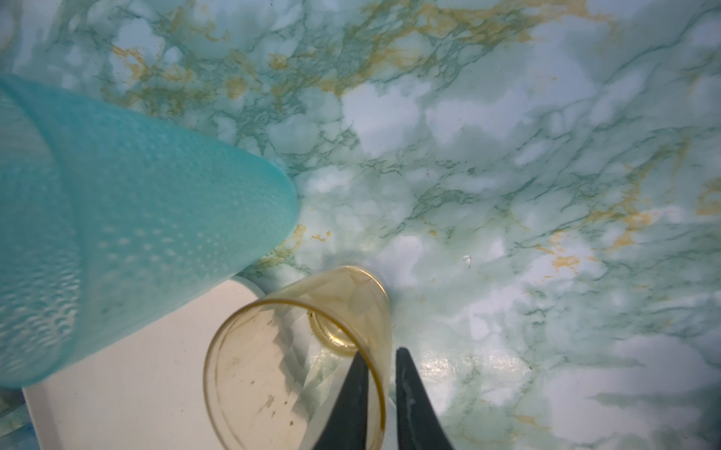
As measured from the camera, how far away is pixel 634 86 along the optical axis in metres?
0.127

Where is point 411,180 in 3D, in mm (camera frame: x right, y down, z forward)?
(19, -21, 154)

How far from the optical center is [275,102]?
166 millimetres

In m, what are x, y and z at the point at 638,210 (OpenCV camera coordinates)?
(0.135, -0.004, 0.132)

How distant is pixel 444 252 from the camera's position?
154 mm

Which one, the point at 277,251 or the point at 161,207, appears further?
the point at 277,251

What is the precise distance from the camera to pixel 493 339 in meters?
0.154

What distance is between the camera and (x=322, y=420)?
0.389 ft

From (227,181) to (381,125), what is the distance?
90 mm

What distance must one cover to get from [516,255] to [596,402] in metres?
0.093

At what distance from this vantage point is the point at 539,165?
0.140 meters

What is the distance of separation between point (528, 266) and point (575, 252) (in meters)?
0.025

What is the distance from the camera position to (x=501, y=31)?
13.6cm

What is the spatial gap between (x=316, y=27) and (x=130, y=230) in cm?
14.7

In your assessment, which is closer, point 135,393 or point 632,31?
point 632,31

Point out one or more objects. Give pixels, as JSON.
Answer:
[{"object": "tall teal glass", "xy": [136, 218]}, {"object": "short amber glass", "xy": [297, 370]}]

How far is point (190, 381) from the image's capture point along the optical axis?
0.661 ft

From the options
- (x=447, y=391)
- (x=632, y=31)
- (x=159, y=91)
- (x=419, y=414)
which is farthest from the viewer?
(x=159, y=91)
